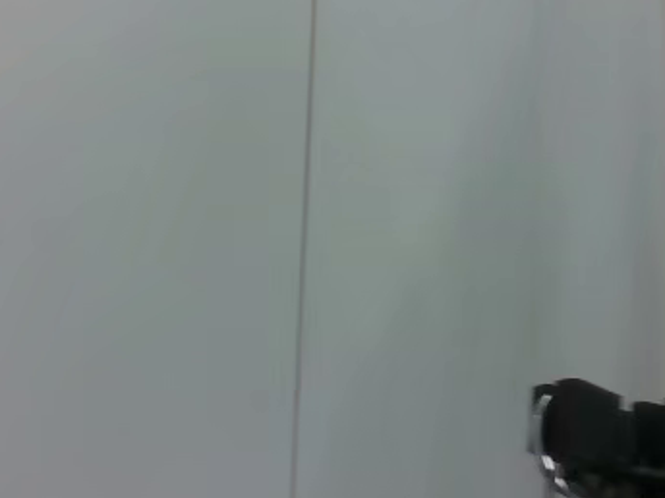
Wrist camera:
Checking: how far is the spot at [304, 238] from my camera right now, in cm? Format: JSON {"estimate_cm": 72.4}
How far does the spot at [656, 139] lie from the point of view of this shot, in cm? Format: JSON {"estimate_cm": 132.1}
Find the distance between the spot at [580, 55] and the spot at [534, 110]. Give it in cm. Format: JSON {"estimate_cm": 13.3}
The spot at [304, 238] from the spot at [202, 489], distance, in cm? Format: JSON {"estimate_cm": 17.2}
